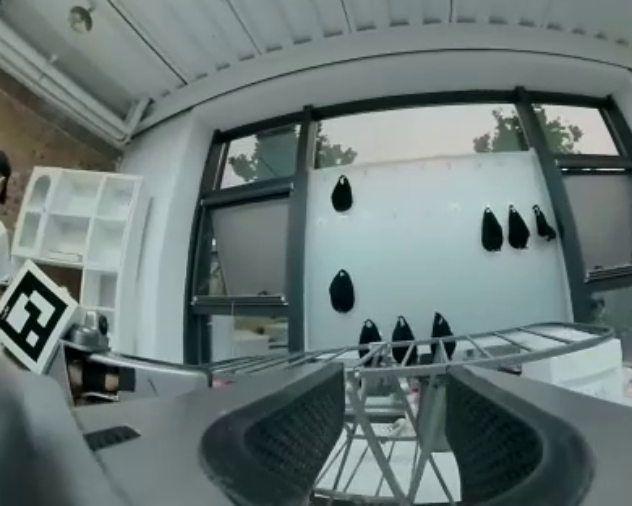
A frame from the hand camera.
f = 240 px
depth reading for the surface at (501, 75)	1.17 metres
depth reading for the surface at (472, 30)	1.08 metres
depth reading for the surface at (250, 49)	1.62 metres
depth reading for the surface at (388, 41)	1.31 metres
